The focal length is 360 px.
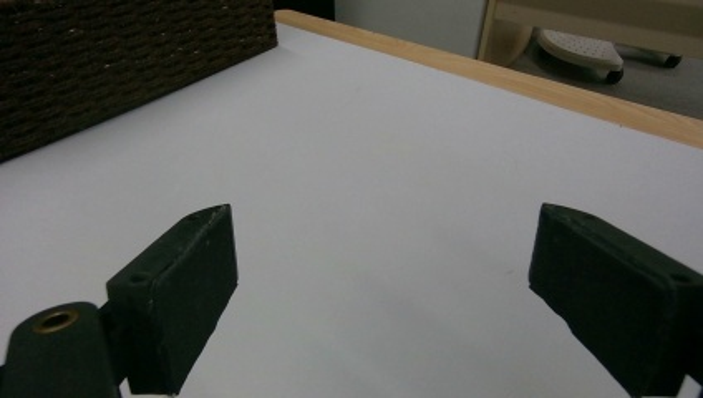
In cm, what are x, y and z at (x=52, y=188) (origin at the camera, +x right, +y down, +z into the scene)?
(-26.4, -0.9, 31.6)

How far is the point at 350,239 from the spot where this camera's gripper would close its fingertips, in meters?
0.148

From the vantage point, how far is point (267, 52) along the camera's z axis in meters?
0.500

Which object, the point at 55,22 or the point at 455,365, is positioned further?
the point at 55,22

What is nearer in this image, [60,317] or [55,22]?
[60,317]

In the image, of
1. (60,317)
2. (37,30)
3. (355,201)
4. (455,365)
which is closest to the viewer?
(60,317)

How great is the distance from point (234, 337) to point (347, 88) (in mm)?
299

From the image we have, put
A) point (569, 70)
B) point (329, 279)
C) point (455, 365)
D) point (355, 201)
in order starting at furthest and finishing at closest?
point (569, 70) → point (355, 201) → point (329, 279) → point (455, 365)

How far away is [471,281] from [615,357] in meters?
0.158

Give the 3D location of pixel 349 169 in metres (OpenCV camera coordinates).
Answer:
(-0.001, -0.025, 0.313)

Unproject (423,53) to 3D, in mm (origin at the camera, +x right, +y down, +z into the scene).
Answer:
(106, -210, 521)

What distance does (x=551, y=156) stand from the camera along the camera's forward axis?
0.312 m

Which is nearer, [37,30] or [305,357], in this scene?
[305,357]

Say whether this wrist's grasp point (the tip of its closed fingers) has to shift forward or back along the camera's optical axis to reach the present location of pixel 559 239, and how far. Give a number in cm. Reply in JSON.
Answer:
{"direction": "back", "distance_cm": 2.4}

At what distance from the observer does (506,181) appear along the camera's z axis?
29.3 cm

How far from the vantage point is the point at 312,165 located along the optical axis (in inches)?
12.60

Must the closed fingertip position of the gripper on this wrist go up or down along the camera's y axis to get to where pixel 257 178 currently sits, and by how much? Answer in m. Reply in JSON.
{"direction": "up", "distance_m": 0.024}

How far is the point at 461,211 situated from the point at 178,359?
0.771 ft

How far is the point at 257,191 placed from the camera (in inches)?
11.76

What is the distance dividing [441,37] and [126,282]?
63.90 inches

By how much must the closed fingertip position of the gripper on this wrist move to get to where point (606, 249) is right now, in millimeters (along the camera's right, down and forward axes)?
(45, 4, -37)

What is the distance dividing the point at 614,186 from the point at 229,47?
1.448 ft

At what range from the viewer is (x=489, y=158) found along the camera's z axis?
0.315m

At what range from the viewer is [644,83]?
5.075 ft

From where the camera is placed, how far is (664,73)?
5.238 feet

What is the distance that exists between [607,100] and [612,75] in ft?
4.937

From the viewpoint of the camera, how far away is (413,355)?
0.649ft
